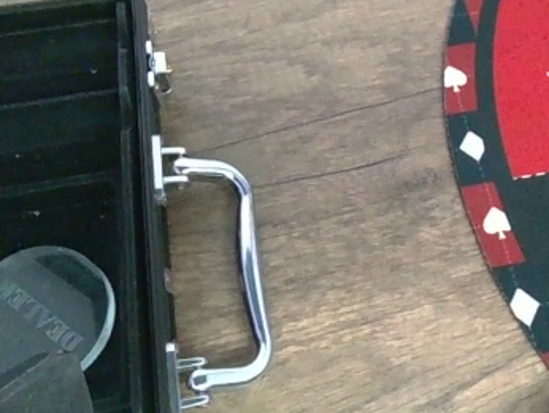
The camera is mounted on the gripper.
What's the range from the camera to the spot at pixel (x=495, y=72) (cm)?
The spot at pixel (x=495, y=72) sits about 32.2 cm away.

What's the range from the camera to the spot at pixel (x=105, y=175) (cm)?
The spot at pixel (x=105, y=175) sits about 29.4 cm away.

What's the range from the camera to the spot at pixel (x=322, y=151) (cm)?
The spot at pixel (x=322, y=151) sits about 31.6 cm away.

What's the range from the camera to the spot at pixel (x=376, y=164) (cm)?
The spot at pixel (x=376, y=164) sits about 31.1 cm away.

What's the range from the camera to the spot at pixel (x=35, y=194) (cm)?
The spot at pixel (x=35, y=194) sits about 29.7 cm away.

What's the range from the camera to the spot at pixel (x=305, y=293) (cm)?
The spot at pixel (x=305, y=293) sits about 29.0 cm away.

